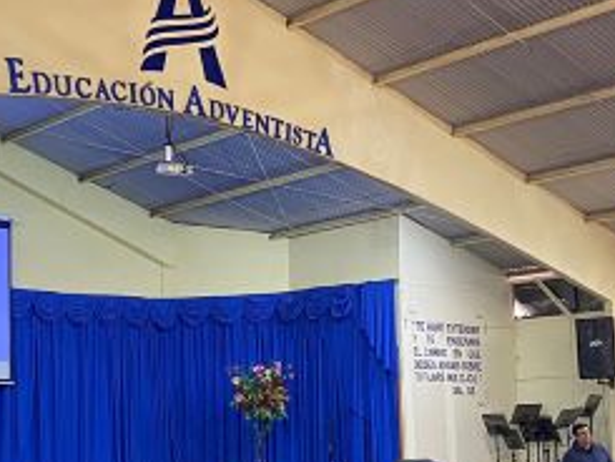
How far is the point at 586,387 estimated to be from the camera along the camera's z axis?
14.6 metres

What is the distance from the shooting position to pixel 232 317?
15029 mm

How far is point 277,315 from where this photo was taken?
49.2ft

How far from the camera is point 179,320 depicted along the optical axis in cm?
1499

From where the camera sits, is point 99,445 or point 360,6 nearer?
point 360,6

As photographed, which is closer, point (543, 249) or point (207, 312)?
point (543, 249)

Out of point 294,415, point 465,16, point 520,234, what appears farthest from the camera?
point 294,415

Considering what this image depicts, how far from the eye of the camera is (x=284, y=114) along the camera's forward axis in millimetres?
9654

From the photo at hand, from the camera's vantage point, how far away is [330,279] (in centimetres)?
1476

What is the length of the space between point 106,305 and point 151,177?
1.79 meters

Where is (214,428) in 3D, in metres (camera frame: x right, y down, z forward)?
(-1.21, 2.59, 14.86)

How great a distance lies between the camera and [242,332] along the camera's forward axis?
1505 centimetres

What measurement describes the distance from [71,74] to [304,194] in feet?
18.9

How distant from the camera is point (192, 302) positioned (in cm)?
1503

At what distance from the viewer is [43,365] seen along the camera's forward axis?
13529 millimetres

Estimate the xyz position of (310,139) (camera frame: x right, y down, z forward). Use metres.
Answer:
(0.01, -0.76, 9.83)

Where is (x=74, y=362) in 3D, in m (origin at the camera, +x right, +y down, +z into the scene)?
(-2.89, 1.62, 13.88)

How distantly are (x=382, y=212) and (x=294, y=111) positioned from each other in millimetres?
4499

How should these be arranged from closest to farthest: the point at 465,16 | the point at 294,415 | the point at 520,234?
1. the point at 465,16
2. the point at 520,234
3. the point at 294,415

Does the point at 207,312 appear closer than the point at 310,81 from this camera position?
No

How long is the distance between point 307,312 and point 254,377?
129 centimetres

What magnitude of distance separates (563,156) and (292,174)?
9.41 feet

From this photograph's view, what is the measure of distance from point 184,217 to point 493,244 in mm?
3937
